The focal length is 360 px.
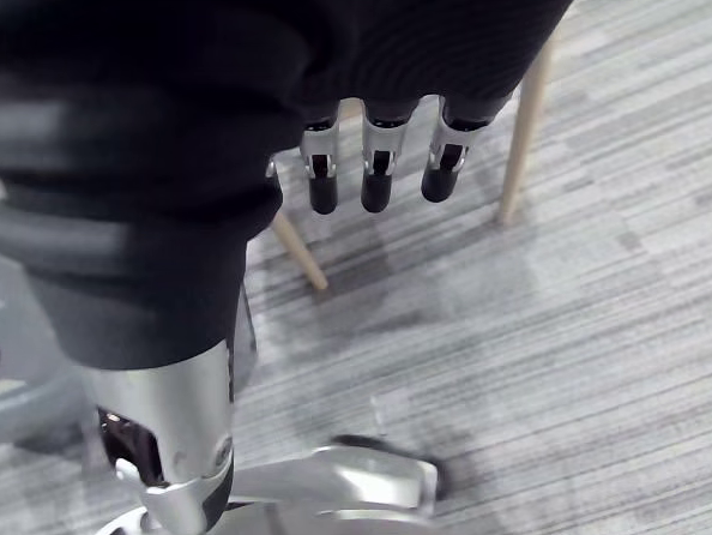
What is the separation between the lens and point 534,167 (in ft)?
2.122

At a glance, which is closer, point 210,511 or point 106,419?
point 106,419

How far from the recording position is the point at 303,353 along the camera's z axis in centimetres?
61.2

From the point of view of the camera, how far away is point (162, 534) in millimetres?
152

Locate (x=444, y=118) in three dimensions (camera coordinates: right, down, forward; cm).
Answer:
(2.9, -5.0, 12.5)

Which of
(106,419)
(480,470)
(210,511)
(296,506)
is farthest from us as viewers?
(480,470)

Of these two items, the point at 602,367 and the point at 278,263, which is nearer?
the point at 602,367

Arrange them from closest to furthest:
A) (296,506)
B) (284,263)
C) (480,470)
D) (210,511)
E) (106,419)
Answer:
(106,419) < (210,511) < (296,506) < (480,470) < (284,263)

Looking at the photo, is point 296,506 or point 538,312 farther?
point 538,312

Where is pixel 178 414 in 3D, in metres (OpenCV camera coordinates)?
(-0.038, 0.031, 0.074)

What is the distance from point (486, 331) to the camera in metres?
0.567

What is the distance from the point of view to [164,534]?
0.152 m

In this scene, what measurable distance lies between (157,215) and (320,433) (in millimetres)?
584

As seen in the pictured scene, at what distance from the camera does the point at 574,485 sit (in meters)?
0.480

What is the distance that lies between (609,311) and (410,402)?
32.0 cm

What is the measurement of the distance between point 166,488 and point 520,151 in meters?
0.496

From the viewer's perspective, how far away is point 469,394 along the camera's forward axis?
1.777 ft

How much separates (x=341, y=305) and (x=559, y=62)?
2.005 ft

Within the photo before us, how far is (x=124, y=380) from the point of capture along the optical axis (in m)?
0.067

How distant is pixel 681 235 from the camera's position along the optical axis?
56.0cm

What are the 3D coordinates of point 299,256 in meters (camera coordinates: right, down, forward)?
(-0.084, -0.017, 0.531)

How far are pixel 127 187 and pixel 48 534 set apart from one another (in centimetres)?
87.9

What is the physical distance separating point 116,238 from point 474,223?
636 mm
